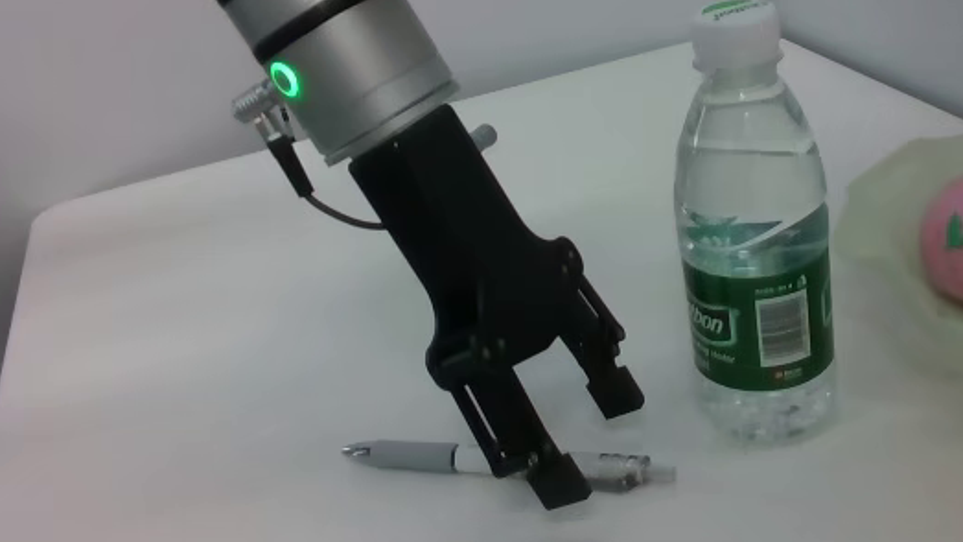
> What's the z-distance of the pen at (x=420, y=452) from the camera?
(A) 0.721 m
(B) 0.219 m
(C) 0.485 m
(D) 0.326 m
(C) 0.485 m
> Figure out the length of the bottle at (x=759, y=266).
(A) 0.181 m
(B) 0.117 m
(A) 0.181 m
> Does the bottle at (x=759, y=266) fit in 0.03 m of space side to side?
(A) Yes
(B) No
(B) No
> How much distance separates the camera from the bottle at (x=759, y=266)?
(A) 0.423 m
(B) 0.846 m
(A) 0.423 m
